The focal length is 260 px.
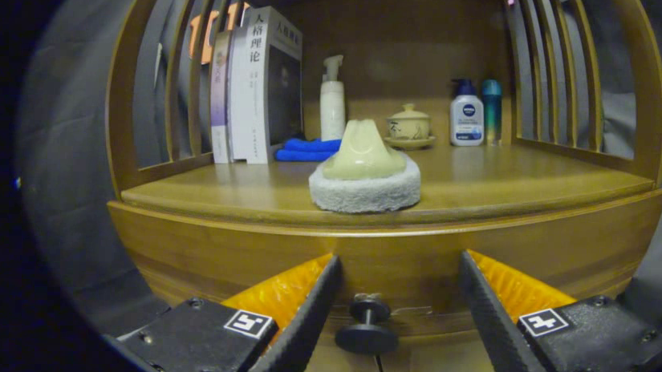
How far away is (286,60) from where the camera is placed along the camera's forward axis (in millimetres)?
380

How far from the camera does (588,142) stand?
0.185m

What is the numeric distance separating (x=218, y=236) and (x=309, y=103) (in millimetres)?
383

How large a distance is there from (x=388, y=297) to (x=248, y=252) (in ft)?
0.305

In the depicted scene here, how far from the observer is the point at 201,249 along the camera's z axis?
0.555 ft

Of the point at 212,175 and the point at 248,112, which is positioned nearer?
the point at 212,175

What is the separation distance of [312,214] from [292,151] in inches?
8.43

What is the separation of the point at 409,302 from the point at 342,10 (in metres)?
0.544

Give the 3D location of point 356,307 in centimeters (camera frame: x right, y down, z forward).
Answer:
(1.0, 8.6, 14.2)

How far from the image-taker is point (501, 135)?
0.391 m

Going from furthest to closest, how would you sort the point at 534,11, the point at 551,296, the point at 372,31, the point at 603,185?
the point at 372,31 > the point at 534,11 > the point at 603,185 > the point at 551,296

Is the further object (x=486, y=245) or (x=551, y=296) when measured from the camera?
(x=486, y=245)

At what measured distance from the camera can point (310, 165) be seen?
0.316 meters

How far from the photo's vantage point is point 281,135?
393mm

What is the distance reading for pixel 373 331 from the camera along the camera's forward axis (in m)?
0.111

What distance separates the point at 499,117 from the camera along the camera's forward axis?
38.0 cm

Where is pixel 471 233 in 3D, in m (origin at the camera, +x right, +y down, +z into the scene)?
(0.074, 0.032, 0.124)
